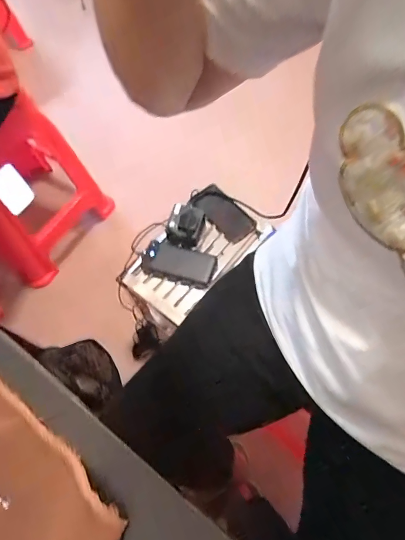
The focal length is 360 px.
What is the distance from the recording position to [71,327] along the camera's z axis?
105.6 cm

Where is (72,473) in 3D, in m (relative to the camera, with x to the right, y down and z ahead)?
(-0.079, 0.124, 0.216)

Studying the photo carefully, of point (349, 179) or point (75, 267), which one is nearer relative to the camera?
point (349, 179)

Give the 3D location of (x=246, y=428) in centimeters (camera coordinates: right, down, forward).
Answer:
(5.9, 21.1, 47.3)

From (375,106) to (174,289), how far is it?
1.877ft

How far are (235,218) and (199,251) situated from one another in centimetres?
11.7

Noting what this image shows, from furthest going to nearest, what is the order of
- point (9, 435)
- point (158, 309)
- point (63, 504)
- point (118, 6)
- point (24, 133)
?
point (24, 133) → point (158, 309) → point (9, 435) → point (63, 504) → point (118, 6)

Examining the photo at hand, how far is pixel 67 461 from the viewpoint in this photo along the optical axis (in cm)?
22.0

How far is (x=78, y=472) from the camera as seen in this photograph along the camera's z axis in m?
0.216

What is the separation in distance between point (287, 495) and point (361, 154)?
0.592 metres

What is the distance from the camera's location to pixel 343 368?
315 millimetres

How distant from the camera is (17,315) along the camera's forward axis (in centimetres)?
99.6

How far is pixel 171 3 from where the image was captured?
185mm

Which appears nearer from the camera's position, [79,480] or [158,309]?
[79,480]

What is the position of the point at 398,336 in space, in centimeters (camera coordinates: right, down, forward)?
(15.8, 5.3, 28.6)

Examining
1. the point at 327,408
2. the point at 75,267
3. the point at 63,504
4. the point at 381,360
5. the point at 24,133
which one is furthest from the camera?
the point at 75,267

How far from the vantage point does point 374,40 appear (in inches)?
8.10

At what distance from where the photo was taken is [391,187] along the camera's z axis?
0.749 feet

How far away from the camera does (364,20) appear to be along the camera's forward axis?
20.2 centimetres

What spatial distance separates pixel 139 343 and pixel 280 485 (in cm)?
51.3

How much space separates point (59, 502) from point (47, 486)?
0.012m

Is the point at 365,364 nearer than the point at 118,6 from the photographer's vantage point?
No

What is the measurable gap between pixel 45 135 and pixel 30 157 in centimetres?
26.9
